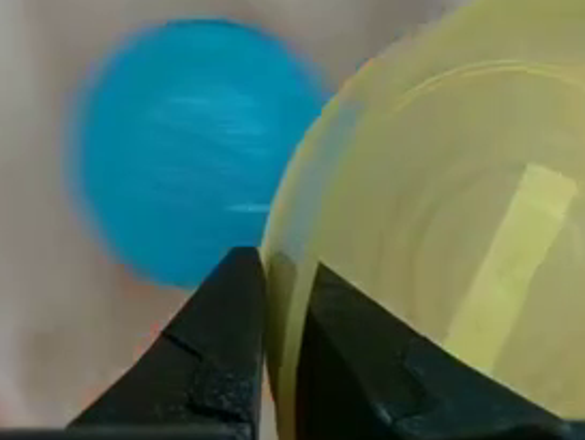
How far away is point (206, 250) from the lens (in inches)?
11.85

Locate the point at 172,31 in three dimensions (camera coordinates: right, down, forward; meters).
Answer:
(-0.052, -0.082, 0.298)

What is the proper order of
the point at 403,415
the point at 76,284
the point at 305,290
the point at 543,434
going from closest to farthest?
the point at 543,434
the point at 403,415
the point at 305,290
the point at 76,284

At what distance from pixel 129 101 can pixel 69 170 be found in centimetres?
5.5

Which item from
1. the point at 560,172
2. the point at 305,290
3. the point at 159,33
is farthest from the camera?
the point at 159,33

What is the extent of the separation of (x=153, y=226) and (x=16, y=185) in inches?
3.01

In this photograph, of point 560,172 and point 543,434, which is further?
point 560,172

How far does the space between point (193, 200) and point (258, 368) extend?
0.23 m

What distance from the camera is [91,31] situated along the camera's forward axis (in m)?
0.34

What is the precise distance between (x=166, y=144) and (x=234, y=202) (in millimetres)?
39

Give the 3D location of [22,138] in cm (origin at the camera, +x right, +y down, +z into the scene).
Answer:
(-13.0, -3.9, 32.4)

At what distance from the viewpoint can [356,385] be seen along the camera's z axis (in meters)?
0.07

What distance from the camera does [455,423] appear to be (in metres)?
0.06

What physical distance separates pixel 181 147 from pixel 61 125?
7.1 cm

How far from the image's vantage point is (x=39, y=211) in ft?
1.06

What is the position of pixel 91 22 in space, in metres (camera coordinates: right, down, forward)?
(-0.102, -0.099, 0.340)

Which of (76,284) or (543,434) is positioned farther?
(76,284)

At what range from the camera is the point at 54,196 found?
0.33 metres

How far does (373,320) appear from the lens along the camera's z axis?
0.08 m

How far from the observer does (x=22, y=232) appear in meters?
0.32

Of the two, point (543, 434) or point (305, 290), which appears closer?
point (543, 434)

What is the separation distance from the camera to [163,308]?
33.5 cm
